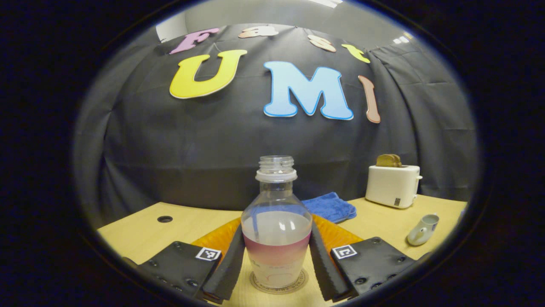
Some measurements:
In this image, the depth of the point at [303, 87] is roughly three hundred ninety millimetres.
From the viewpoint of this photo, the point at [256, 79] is three hundred sixty-seven millimetres away.
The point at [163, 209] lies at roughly three hundred twenty-two millimetres from the camera.
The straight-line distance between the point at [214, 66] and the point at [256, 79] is one hundred seventy-two millimetres.
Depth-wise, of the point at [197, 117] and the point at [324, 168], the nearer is the point at [197, 117].
